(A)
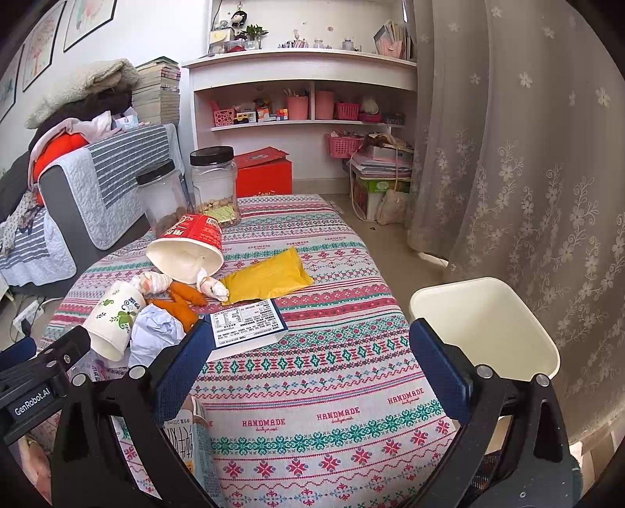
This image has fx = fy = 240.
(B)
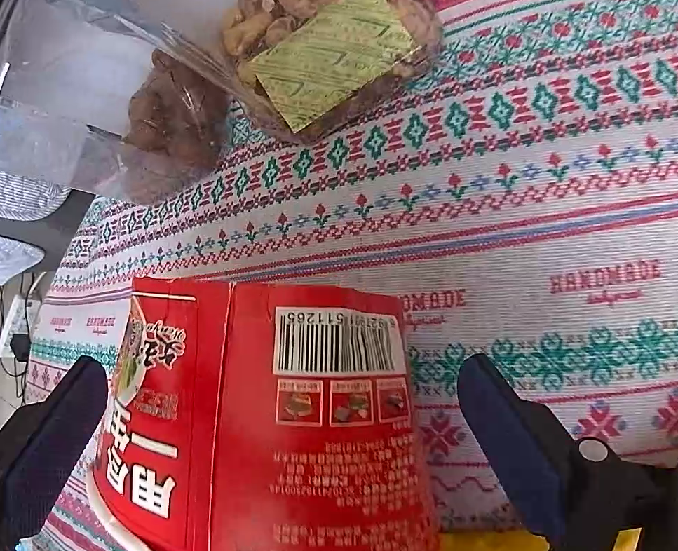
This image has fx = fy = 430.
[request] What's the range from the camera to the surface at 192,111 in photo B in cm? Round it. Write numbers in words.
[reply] twenty centimetres
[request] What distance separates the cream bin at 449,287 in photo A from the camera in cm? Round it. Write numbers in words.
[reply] thirty-four centimetres
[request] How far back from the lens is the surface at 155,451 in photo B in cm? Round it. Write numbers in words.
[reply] ten centimetres
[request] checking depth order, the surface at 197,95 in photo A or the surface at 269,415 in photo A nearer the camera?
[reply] the surface at 269,415 in photo A
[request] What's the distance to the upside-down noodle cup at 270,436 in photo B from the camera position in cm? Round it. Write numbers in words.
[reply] nine centimetres
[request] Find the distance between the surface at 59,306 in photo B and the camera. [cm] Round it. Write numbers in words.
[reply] thirty-one centimetres
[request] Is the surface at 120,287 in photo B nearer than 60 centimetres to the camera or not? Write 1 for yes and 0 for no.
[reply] 1
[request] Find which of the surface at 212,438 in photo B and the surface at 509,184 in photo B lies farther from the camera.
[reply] the surface at 509,184 in photo B
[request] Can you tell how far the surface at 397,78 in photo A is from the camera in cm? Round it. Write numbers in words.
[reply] seventy-two centimetres
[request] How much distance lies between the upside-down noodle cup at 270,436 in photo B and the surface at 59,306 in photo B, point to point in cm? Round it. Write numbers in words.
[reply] thirty centimetres
